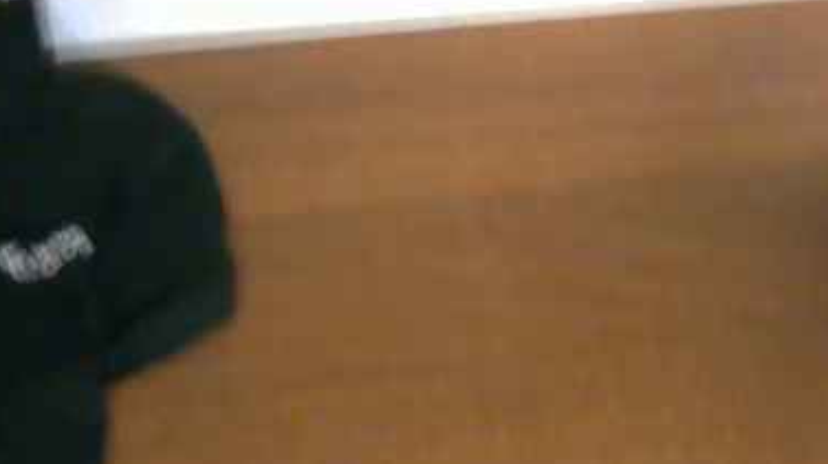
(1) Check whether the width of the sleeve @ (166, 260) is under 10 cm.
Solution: yes
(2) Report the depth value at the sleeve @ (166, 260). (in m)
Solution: around 0.405 m
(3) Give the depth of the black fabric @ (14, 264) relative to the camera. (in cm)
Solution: around 40.0 cm
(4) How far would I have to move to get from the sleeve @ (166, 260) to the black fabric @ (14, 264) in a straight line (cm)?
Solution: around 8.5 cm
